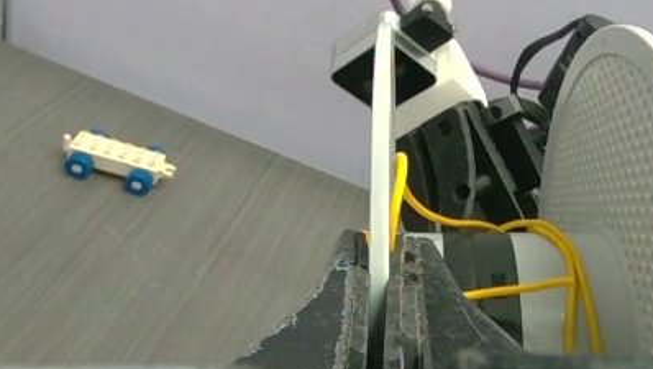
Prompt: For this image, determine the depth of the point at (86, 358).
1) 62.5 cm
2) 158.9 cm
3) 99.6 cm
4) 39.2 cm
Response: 1) 62.5 cm

Prompt: Does the gap between the lens and the point at (223, 200) exceed 200 cm?
1) No
2) Yes
Response: 1) No

Prompt: What is the true 3D distance from the point at (58, 117) to the point at (281, 138)?
1) 6.9 cm
2) 53.8 cm
3) 27.2 cm
4) 13.7 cm
Response: 3) 27.2 cm

Prompt: When you look at this picture and think about how far things are from the camera, which would you say is nearer, the point at (281, 138) or the point at (511, 64)?
1) the point at (281, 138)
2) the point at (511, 64)
Response: 2) the point at (511, 64)

Prompt: Compute the depth of the point at (0, 36) in camera coordinates.
1) 100.0 cm
2) 184.6 cm
Response: 1) 100.0 cm

Prompt: In this picture, how far from the camera is the point at (174, 125)?
1) 189.2 cm
2) 92.0 cm
Response: 2) 92.0 cm

Prompt: Now find how far the point at (511, 64) is from the point at (86, 358).
1) 54.7 cm
2) 29.2 cm
3) 15.6 cm
Response: 1) 54.7 cm

